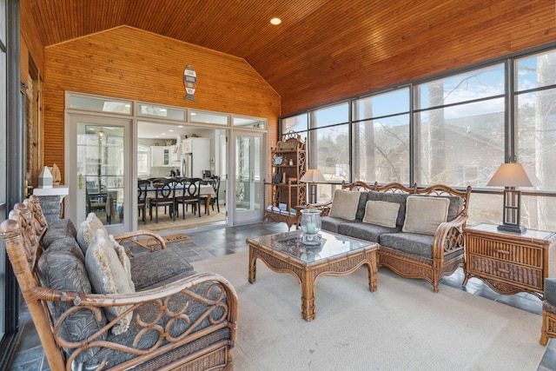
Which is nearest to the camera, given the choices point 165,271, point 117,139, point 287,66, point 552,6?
point 165,271

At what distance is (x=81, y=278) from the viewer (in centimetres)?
129

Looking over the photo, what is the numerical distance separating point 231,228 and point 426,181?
12.6 ft

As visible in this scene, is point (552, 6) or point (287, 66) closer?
point (552, 6)

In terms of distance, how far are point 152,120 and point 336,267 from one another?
4.43 metres

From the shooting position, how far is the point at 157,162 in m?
11.5

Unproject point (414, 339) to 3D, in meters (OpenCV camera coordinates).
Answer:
(1.00, 1.12, 2.06)

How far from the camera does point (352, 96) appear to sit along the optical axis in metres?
5.35

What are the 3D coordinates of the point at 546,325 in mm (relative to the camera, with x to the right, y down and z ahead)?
(1874, 975, 1963)

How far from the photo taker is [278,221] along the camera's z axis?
6137 mm

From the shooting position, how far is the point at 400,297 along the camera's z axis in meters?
2.75

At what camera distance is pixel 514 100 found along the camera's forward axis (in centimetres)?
345

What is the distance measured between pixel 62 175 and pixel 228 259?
304 cm

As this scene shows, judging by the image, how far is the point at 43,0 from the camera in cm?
315

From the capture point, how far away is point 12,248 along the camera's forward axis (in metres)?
1.11

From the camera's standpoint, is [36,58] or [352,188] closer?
[36,58]

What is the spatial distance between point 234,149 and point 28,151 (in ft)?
11.9

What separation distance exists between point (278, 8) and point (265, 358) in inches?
182

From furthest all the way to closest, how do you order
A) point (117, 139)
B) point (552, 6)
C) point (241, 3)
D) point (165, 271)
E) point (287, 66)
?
point (287, 66) → point (117, 139) → point (241, 3) → point (552, 6) → point (165, 271)

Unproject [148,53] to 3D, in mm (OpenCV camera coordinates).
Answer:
(-2369, -2425, 5172)

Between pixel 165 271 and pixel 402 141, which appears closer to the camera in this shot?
pixel 165 271

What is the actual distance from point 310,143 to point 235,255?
3252mm

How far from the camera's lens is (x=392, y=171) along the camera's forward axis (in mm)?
4773
